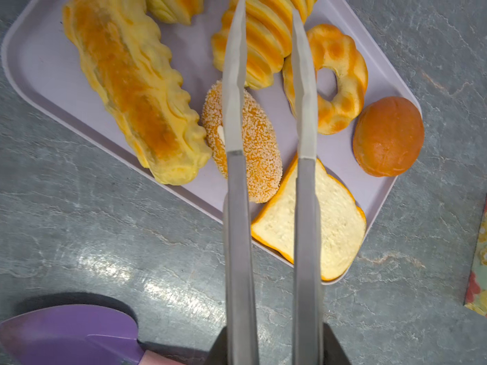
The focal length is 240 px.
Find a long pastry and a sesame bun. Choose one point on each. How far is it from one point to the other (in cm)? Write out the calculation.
Long pastry: pixel (134, 90), depth ~ 17.2 cm
Sesame bun: pixel (250, 144), depth ~ 20.2 cm
Gap in the image plane ~ 8.7 cm
Depth gap = 20.2 - 17.2 = 3.0 cm
Distance = sqrt(gap in the image plane**2 + depth gap**2) = sqrt(8.7**2 + 3.0**2) = 9.2 cm
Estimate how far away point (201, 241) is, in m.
0.251
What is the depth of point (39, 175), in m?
0.194
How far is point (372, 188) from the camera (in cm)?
32.6
